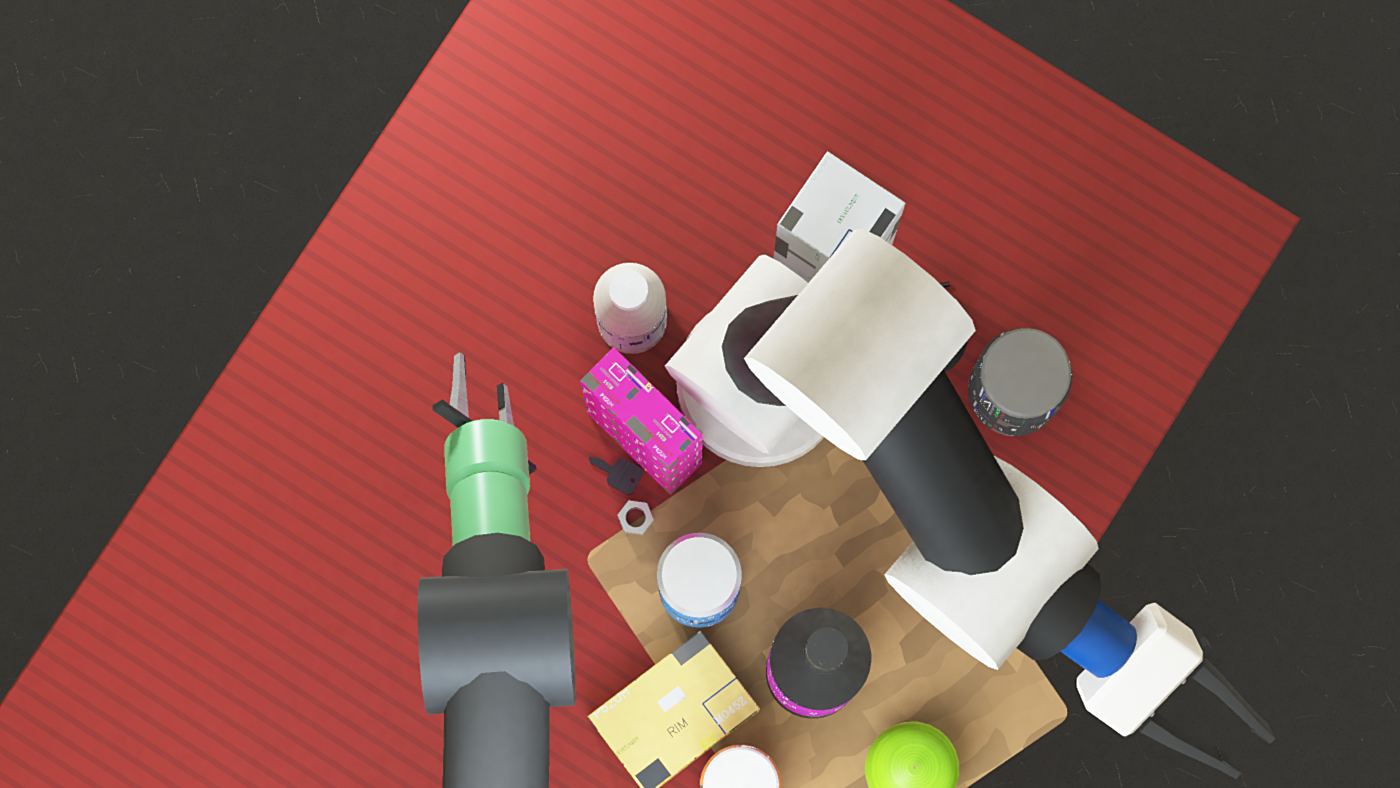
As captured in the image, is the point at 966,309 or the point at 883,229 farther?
the point at 966,309

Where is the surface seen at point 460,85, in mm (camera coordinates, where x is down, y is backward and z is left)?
(-257, -2705, 199)

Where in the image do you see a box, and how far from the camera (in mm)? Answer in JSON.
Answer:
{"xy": [642, 421], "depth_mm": 2474}

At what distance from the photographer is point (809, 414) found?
84.88 inches

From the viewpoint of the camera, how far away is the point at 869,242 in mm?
2127

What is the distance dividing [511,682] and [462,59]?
63.6cm

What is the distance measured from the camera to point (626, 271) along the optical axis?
8.320 feet

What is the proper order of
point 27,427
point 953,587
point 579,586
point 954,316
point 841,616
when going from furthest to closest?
point 27,427 → point 579,586 → point 841,616 → point 953,587 → point 954,316

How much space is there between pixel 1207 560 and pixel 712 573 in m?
1.08

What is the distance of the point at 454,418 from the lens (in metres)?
2.44

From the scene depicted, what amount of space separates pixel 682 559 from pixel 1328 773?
3.836ft

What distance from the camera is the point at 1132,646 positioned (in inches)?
92.48

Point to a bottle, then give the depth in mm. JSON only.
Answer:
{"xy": [818, 662], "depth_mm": 2337}

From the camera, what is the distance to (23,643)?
11.340 feet

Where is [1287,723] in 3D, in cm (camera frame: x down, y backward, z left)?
(34.9, -344.6, -62.3)

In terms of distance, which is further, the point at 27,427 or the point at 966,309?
the point at 27,427

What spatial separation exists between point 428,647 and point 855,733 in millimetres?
470

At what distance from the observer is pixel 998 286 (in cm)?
268.2

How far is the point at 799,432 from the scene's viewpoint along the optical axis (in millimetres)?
2629
